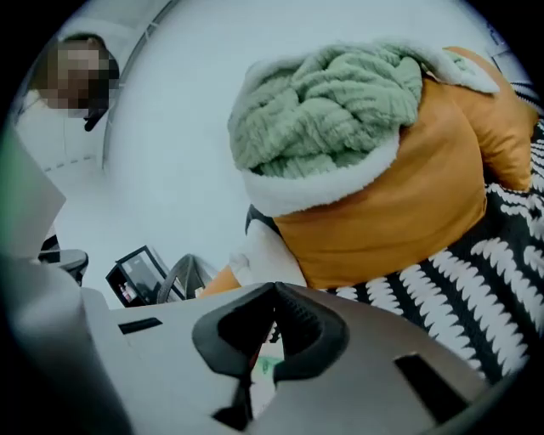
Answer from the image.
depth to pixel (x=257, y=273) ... 10.4 in.
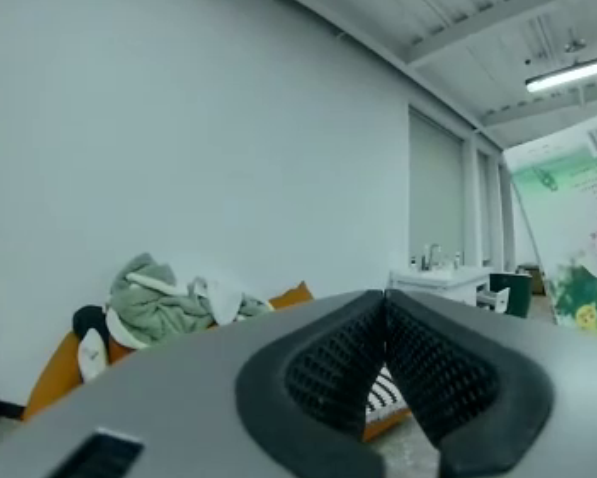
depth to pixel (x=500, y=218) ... 145.4 in.
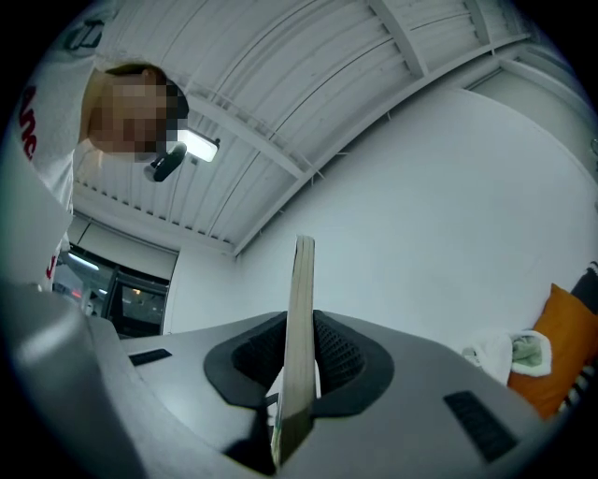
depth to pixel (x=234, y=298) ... 85.6 in.
